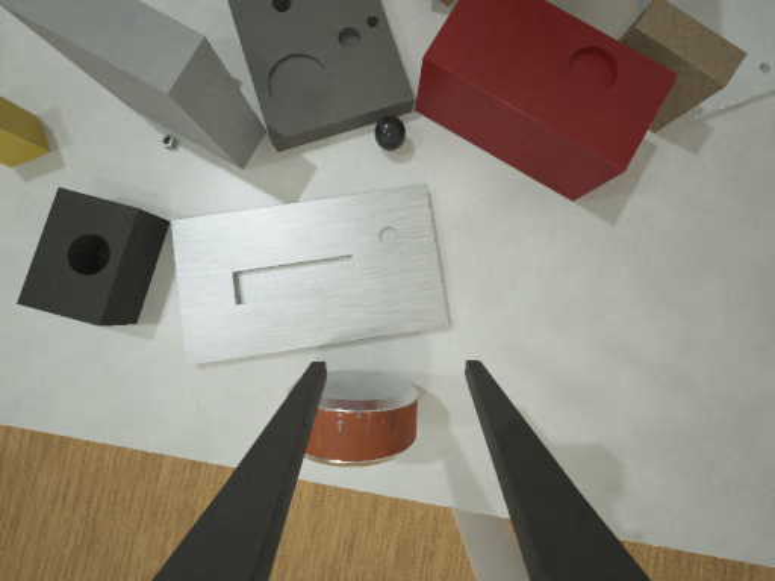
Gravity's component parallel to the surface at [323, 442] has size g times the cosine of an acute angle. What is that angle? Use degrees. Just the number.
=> 74
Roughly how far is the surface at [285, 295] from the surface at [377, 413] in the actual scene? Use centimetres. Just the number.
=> 12.8
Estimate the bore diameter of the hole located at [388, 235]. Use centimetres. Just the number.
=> 1.5
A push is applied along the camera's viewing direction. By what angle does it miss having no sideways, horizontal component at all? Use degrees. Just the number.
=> 4
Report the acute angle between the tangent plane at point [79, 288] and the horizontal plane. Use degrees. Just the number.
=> 0
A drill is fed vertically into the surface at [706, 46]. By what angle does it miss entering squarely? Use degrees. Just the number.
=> 0
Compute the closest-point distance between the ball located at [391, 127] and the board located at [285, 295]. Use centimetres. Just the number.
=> 3.2
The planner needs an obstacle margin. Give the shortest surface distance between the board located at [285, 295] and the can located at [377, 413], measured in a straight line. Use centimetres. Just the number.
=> 2.0
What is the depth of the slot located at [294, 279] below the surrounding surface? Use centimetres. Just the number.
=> 0.6
